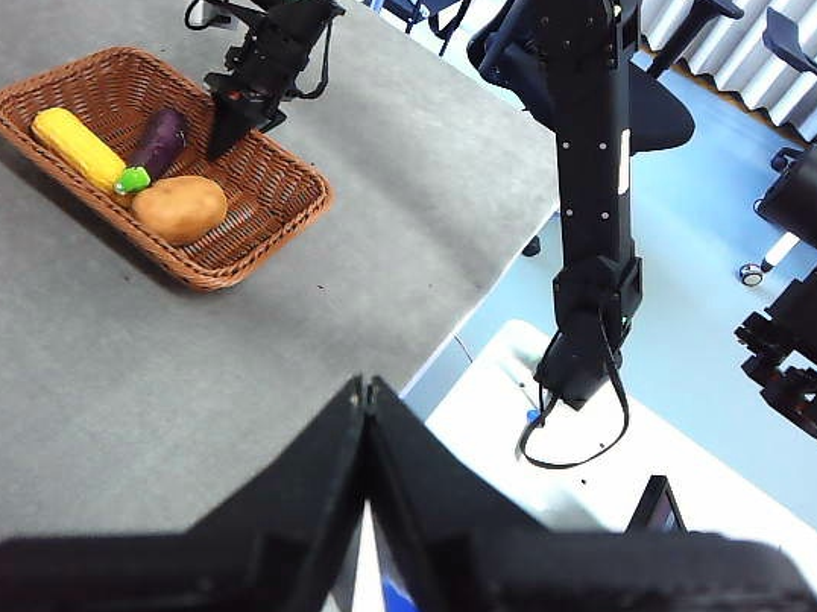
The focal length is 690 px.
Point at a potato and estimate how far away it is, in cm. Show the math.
Position in the image: (179, 207)
Edges: (148, 229), (215, 184)
Size in pixels = √((215 - 148)² + (229 - 184)²) = 81 px
Real size ≈ 7.8 cm
Distance = focal length × real size / size in pixels = 690 × 7.8 / 81 = 66.4 cm
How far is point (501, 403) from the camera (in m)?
0.655
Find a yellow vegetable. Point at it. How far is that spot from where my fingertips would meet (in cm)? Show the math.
Where the fingertips would meet: at (364, 399), depth ≈ 13.3 cm
Yellow vegetable: at (55, 126), depth ≈ 63.7 cm
Ahead = object depth - fingertip depth = 63.7 - 13.3 = 50.4 cm
Right of the fingertips ≈ -28.5 cm
Down from the fingertips ≈ -15.0 cm
Distance = √(ahead² + right² + down²) = √(50.4² + (-28.5)² + (-15.0)²) = 59.8 cm
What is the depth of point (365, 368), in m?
0.633
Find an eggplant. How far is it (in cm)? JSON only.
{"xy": [163, 138], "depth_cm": 68.3}
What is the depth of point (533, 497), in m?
0.597
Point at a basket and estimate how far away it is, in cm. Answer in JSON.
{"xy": [113, 88], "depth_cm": 72.9}
